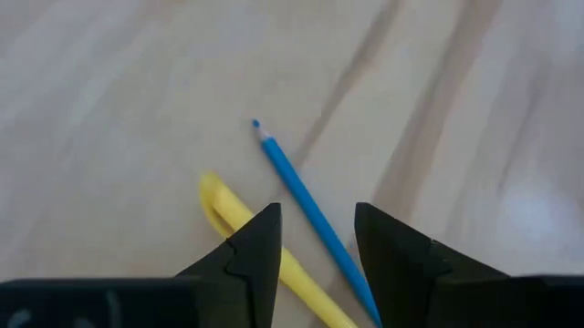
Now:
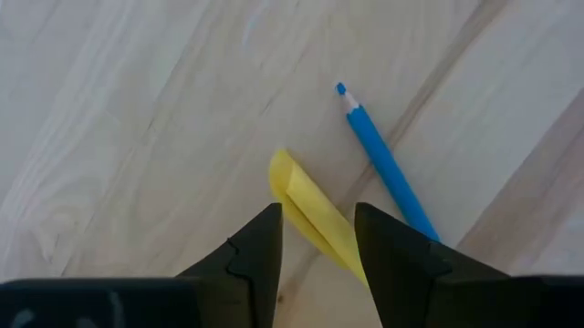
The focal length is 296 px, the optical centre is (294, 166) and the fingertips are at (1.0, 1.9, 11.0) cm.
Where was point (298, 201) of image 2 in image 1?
[225, 215]
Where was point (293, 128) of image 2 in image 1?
[216, 155]
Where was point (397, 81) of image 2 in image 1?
[296, 120]
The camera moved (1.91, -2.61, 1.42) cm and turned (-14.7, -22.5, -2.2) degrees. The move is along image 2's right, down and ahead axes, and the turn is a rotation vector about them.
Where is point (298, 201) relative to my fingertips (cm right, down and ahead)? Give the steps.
Same point in image 1: (225, 215)
Lens distortion: small
With the camera's turn undone = (225, 215) rotated by (14.7, 22.5, 2.2) degrees = (343, 137)
Shift in y = 137 - 201 = -64 px
Pixels from centre = 137 - 166 = -29 px
Depth = (focal length × move down - pixels from centre × move ahead) / shift = (296 × (-2.61) - (-29) × 1.42) / (-64) = (-772.56 - (-41.18)) / (-64) = -731.38 / (-64) = 11.4 cm
Right of the camera = (x - centre x) × depth / focal length = (298 - 294) × 11.4 / 296 = 0.2 cm
Down from the camera = (y - centre y) × depth / focal length = (201 - 166) × 11.4 / 296 = 1.3 cm
Offset = (right, down, depth) - fingertips = (0.2, 1.3, 11.4) - (1.0, 1.9, 11.0) = (-0.8, -0.6, 0.4) cm
Between the fingers? maybe
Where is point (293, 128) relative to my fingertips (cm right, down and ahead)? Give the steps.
Same point in image 1: (216, 155)
Lens distortion: small
With the camera's turn undone = (216, 155) rotated by (14.7, 22.5, 2.2) degrees = (336, 76)
Shift in y = 76 - 128 = -52 px
Pixels from centre = 76 - 166 = -90 px
Depth = (focal length × move down - pixels from centre × move ahead) / shift = (296 × (-2.61) - (-90) × 1.42) / (-52) = (-772.56 - (-127.8)) / (-52) = -644.76 / (-52) = 12.4 cm
Right of the camera = (x - centre x) × depth / focal length = (293 - 294) × 12.4 / 296 = 0.0 cm
Down from the camera = (y - centre y) × depth / focal length = (128 - 166) × 12.4 / 296 = -1.6 cm
Offset = (right, down, depth) - fingertips = (0.0, -1.6, 12.4) - (1.0, 1.9, 11.0) = (-1.0, -3.5, 1.4) cm
Between the fingers? no
